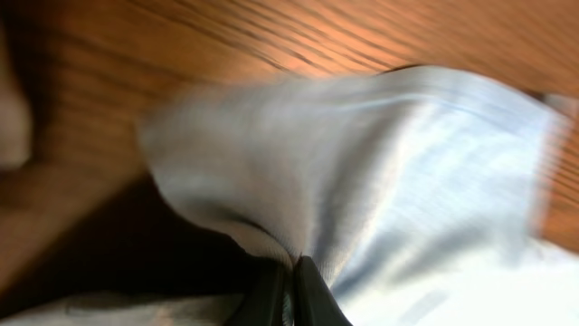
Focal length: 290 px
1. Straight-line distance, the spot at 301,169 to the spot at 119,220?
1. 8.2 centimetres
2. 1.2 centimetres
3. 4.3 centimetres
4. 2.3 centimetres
1
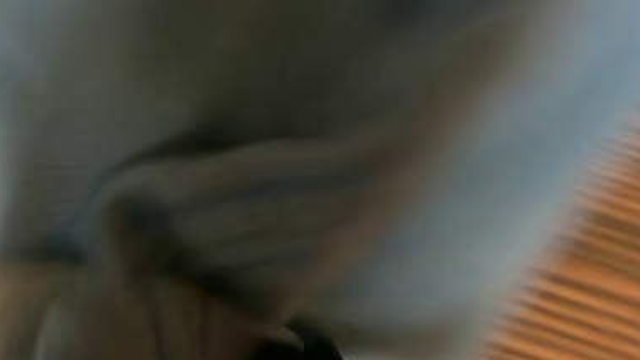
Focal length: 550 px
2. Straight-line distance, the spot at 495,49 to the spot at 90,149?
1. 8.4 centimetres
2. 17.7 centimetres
1
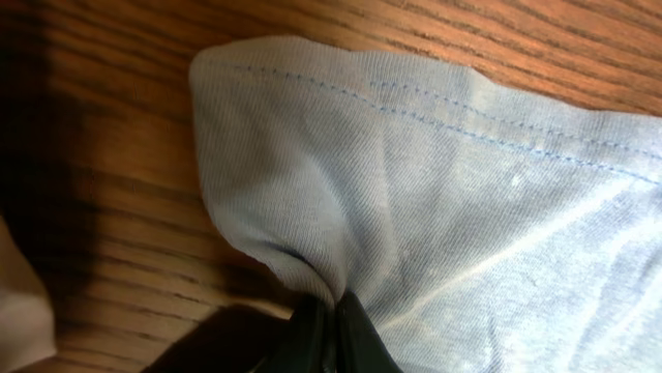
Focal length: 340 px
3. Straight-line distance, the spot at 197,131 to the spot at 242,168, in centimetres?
1.4 centimetres
